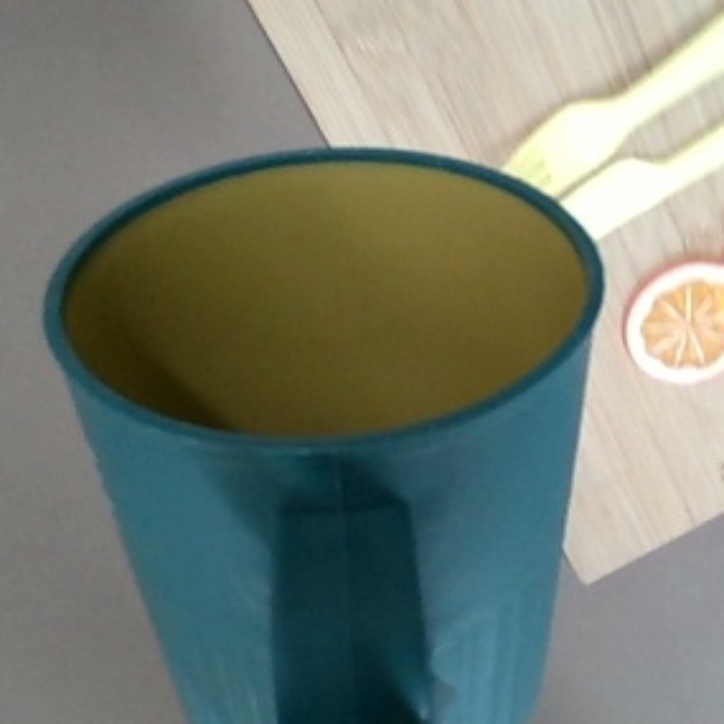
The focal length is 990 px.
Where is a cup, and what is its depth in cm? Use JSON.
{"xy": [318, 351], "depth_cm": 19.9}
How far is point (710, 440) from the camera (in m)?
0.47
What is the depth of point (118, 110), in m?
0.36
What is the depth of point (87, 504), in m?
0.44
